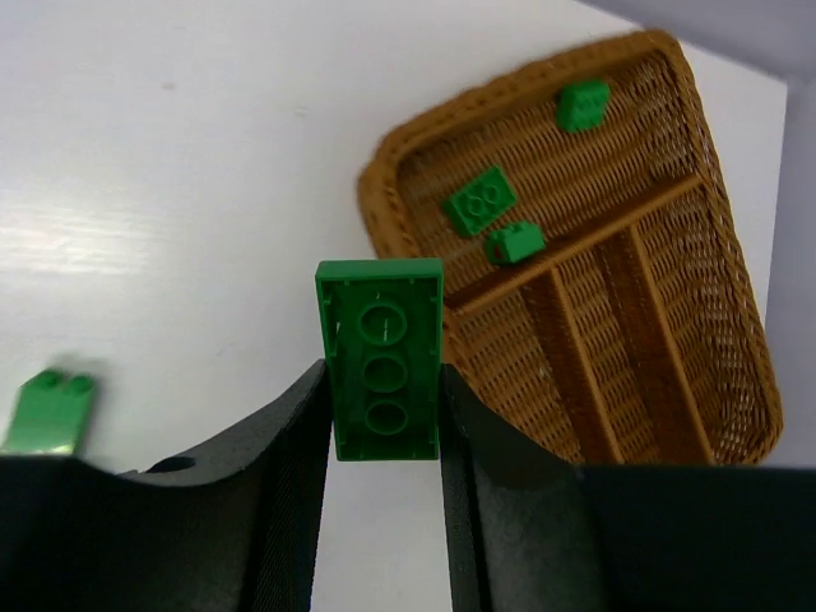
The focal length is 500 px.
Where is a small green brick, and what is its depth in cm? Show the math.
Location: (508, 245)
Opposite edges: (486, 254), (541, 231)
Apparent size = √((541 − 486)² + (254 − 231)²) = 60 px
Actual size ≈ 4.4 cm
Depth = focal length × actual size / apparent size = 500 × 4.4 / 60 = 36.7 cm
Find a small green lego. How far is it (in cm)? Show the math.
Location: (582, 105)
Opposite edges: (582, 83), (582, 130)
Apparent size = 130 − 83 = 47 px
Actual size ≈ 3.5 cm
Depth = focal length × actual size / apparent size = 500 × 3.5 / 47 = 37.2 cm
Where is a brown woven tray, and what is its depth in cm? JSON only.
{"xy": [616, 344], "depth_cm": 45.0}
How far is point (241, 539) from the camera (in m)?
0.066
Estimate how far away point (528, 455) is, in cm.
7.9
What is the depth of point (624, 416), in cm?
45.9
